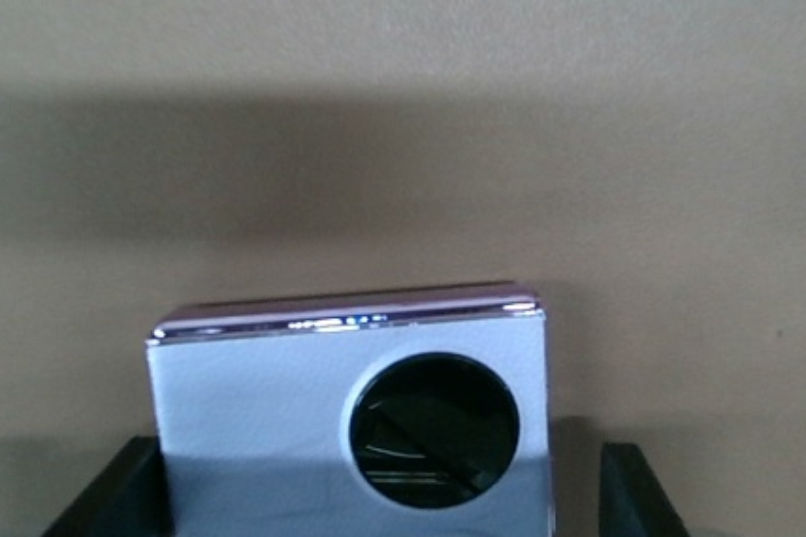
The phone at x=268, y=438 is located 1.5 inches from the end effector's fingertips.
